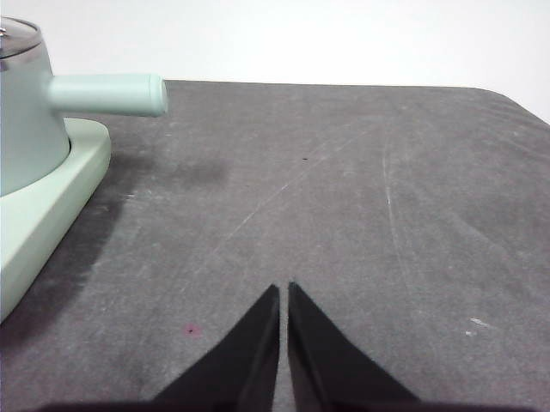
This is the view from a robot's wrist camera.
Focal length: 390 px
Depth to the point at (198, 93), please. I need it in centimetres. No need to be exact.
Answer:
around 62 centimeters
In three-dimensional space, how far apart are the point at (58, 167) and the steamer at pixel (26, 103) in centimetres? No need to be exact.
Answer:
around 6 centimeters
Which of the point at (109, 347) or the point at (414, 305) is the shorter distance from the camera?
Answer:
the point at (109, 347)
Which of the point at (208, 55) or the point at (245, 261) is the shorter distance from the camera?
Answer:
the point at (245, 261)
